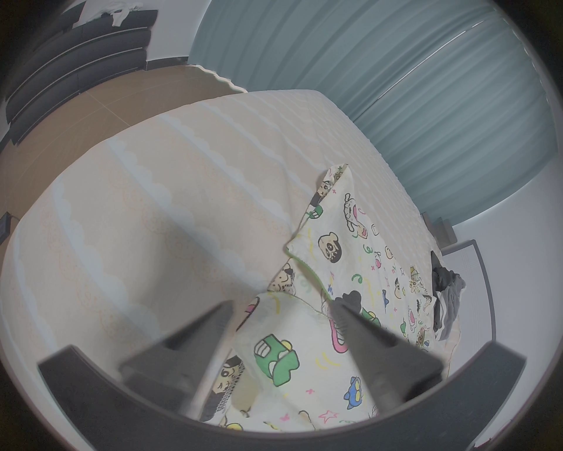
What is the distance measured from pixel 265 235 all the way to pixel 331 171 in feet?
0.56

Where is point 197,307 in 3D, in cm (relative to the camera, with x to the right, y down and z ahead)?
(-6.2, 6.0, 9.5)

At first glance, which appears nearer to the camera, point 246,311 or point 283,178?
point 246,311

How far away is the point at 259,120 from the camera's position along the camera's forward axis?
24.1 cm

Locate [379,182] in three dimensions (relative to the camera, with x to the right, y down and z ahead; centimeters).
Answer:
(37.9, -16.6, 50.9)

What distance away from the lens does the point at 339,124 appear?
1.877 feet

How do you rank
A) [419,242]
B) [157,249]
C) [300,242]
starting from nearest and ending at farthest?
[157,249]
[300,242]
[419,242]

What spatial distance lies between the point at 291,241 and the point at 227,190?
84 millimetres

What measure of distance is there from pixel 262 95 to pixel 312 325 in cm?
46.0

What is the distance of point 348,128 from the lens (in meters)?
0.63

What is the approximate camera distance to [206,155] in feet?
0.50

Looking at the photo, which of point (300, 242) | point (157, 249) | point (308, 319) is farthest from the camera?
point (300, 242)

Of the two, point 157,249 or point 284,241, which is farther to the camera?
point 284,241

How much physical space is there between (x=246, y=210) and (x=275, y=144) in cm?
14.4

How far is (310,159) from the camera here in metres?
0.27

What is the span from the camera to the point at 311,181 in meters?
0.24

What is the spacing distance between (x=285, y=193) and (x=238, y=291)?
0.423 ft

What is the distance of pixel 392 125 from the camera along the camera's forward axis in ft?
2.88

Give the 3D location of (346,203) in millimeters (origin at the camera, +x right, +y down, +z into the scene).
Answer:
(99, -33, 221)

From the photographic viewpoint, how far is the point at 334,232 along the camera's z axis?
0.20m

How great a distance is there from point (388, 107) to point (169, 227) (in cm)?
142.0

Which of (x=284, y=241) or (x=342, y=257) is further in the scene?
(x=342, y=257)

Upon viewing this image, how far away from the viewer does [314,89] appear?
901 mm
